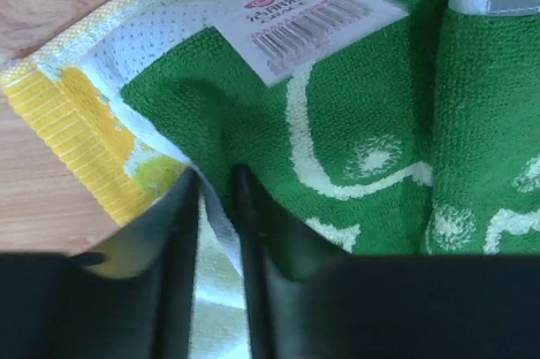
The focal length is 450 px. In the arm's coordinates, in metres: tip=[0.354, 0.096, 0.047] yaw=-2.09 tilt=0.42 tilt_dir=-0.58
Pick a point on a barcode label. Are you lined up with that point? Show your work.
Barcode label: pixel (306, 24)
Going straight down, the gripper lands at: (217, 175)
Gap right in the image: about 0.022 m
Gap up in the image: about 0.055 m
Image right, in the arm's axes = (cos(yaw), sin(yaw)) = (cos(-2.09), sin(-2.09)) = (-0.496, -0.868)
Image up, in the arm's axes = (-sin(yaw), cos(yaw)) = (0.868, -0.496)
Move = gap right * image right + gap up * image up = 0.022 * (-0.496, -0.868) + 0.055 * (0.868, -0.496) = (0.037, -0.046) m
New position = tip + move = (0.354, 0.096) + (0.037, -0.046) = (0.391, 0.050) m
Distance to move = sqrt(0.037^2 + (-0.046)^2) = 0.059 m
Lined up (within 0.02 m)? 0.059 >= 0.02, so no
